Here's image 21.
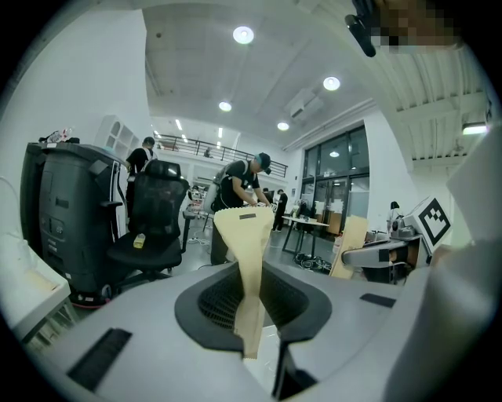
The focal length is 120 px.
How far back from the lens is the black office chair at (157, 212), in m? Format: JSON {"value_m": 0.9}
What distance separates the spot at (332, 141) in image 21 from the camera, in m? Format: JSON {"value_m": 4.5}
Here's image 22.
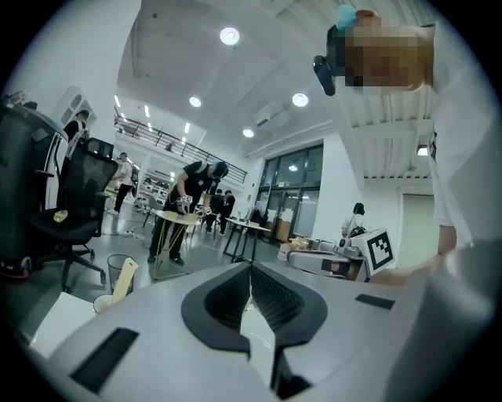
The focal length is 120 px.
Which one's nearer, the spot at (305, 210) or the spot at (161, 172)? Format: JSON {"value": "spot at (305, 210)"}
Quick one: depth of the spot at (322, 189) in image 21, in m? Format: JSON {"value_m": 4.8}
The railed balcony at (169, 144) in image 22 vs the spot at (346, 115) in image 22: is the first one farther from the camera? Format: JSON {"value": true}
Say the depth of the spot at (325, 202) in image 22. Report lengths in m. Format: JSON {"value_m": 3.3}
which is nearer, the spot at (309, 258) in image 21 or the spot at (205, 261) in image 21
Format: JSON {"value": "spot at (205, 261) in image 21"}
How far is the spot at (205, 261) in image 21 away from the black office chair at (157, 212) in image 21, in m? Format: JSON {"value_m": 1.0}
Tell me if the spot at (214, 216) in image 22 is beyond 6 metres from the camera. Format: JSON {"value": false}
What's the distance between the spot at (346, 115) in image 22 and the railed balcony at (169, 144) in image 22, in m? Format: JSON {"value_m": 6.8}
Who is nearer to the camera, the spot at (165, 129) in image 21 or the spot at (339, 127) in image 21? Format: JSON {"value": "spot at (339, 127) in image 21"}
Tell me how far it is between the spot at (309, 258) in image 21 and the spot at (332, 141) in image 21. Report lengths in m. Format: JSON {"value_m": 5.3}
